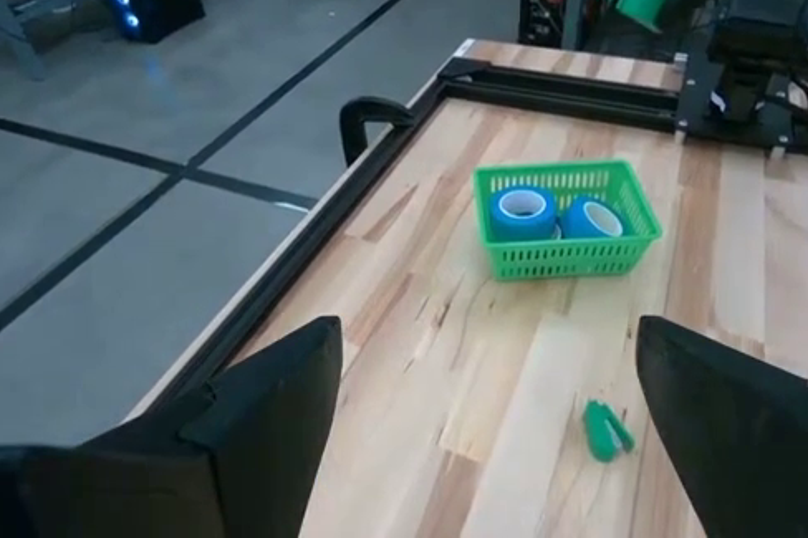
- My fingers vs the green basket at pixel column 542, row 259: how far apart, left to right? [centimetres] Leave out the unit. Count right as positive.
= +7.5
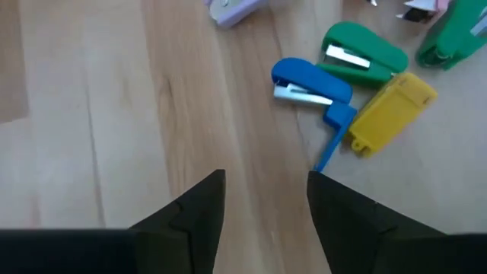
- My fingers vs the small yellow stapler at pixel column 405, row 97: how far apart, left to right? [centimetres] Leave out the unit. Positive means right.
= +5.7
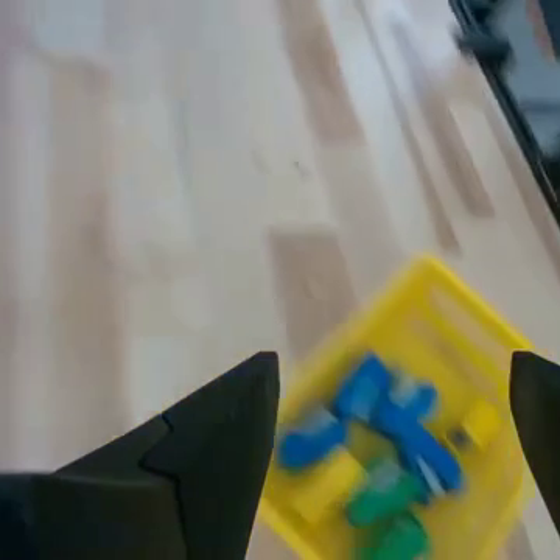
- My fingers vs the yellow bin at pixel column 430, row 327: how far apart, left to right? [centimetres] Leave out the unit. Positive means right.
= +3.6
